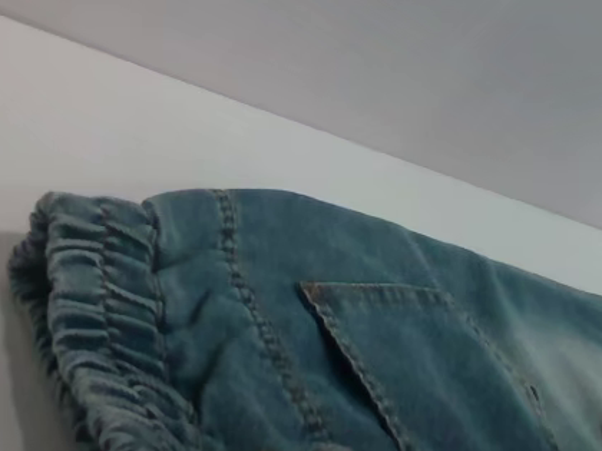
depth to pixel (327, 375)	34.3 cm
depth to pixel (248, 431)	27.1 cm
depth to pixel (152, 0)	45.1 cm
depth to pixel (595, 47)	56.8 cm
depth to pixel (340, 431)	31.6 cm
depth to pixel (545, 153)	64.6 cm
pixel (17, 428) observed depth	25.6 cm
